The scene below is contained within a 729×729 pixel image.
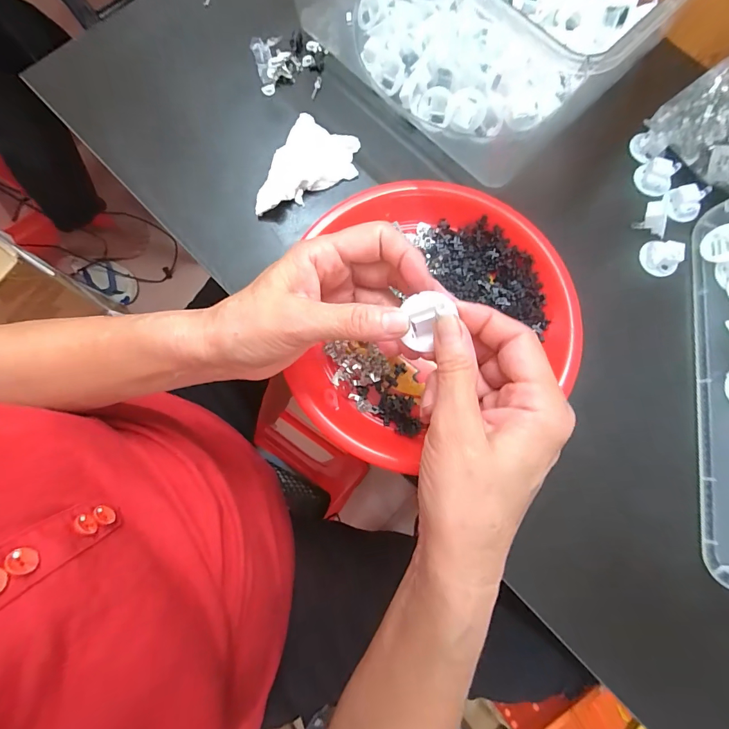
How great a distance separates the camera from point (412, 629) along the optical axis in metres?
0.190

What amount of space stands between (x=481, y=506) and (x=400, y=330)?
0.092 m

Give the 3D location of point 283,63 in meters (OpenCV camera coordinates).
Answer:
(-0.078, -0.291, 0.364)

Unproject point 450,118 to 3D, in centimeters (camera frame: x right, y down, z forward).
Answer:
(7.7, -22.1, 33.7)

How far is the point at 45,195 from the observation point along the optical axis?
827 mm

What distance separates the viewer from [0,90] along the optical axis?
646mm

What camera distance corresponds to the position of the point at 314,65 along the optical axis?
36.9cm

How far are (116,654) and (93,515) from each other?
0.072m

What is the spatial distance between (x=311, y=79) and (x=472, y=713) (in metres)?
0.915

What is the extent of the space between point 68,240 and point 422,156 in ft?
3.232

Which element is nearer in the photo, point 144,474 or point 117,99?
point 144,474

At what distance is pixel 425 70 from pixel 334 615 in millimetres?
553

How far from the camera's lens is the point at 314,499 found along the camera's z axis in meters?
0.526

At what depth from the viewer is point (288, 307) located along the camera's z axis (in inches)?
7.74

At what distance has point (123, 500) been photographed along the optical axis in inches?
9.64

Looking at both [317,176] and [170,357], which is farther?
[317,176]

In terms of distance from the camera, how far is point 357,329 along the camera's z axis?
195mm

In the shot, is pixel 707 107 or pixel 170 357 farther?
pixel 707 107

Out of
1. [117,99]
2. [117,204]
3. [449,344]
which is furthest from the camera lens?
[117,204]

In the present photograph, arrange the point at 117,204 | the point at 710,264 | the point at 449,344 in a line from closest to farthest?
the point at 449,344
the point at 710,264
the point at 117,204

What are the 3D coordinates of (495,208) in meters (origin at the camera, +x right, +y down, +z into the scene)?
(0.109, -0.130, 0.313)

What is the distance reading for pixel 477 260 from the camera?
31.8 centimetres

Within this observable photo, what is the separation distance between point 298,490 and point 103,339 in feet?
1.177
